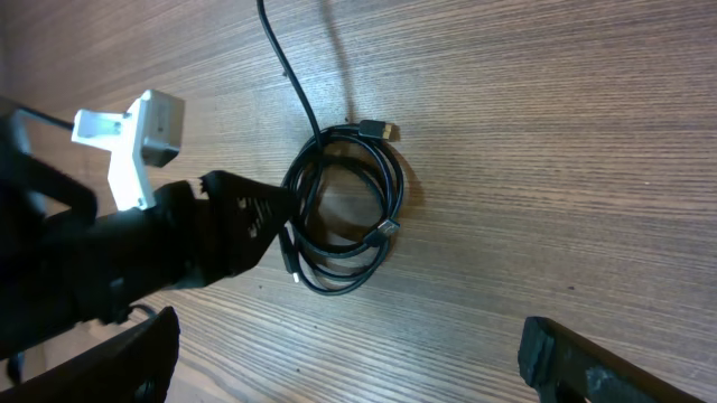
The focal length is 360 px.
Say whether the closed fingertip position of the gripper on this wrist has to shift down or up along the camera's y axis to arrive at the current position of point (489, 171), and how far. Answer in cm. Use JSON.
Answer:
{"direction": "up", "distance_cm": 5.6}

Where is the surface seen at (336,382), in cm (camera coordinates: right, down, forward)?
(-1.8, 17.9, 35.6)

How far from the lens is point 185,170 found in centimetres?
43.6

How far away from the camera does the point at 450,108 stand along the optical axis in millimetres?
271

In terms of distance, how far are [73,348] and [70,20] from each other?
55.9 cm

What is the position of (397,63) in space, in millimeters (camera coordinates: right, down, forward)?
(34, -109, 288)

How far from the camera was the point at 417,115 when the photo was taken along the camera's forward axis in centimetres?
28.4

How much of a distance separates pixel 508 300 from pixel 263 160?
257 millimetres

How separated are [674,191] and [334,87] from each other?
0.251 metres

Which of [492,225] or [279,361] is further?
[279,361]

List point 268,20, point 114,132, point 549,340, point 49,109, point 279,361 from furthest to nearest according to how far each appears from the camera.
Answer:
point 49,109, point 279,361, point 268,20, point 114,132, point 549,340

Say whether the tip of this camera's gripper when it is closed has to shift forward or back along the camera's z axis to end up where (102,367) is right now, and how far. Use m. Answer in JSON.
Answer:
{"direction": "back", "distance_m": 0.028}

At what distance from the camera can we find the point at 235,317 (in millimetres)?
419

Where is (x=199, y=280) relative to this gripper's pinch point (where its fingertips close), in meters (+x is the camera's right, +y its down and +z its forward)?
(-0.094, 0.014, 0.125)

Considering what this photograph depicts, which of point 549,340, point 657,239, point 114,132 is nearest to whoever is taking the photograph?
point 549,340

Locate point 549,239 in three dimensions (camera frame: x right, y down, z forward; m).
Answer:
(0.133, 0.026, 0.247)

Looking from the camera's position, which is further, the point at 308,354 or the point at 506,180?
the point at 308,354

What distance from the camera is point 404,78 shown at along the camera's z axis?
0.286 metres

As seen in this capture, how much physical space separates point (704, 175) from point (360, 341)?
27.5 cm

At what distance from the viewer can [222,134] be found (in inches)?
15.64

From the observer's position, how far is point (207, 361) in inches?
17.96

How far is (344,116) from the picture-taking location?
0.317 meters

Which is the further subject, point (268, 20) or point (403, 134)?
point (268, 20)

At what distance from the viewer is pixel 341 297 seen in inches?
13.42

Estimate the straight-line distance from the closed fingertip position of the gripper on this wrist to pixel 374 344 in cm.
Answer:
25.2

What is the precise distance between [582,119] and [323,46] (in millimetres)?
213

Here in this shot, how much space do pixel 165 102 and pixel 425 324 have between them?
257 mm
